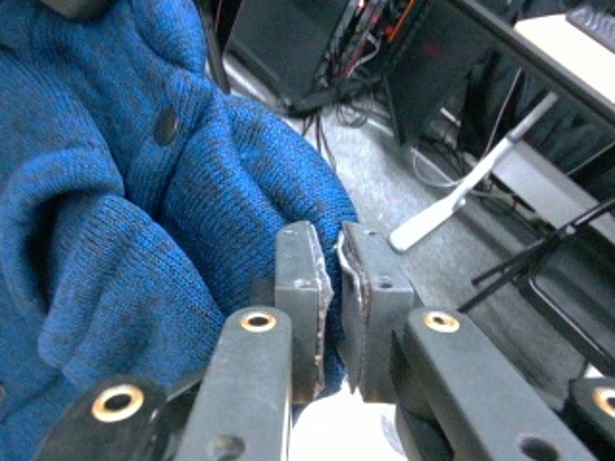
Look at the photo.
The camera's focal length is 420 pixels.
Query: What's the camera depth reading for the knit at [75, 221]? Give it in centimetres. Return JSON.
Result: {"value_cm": 9.6}
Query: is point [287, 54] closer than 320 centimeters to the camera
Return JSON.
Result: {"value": true}
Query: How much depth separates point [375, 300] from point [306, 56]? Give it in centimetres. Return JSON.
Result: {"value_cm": 142.7}
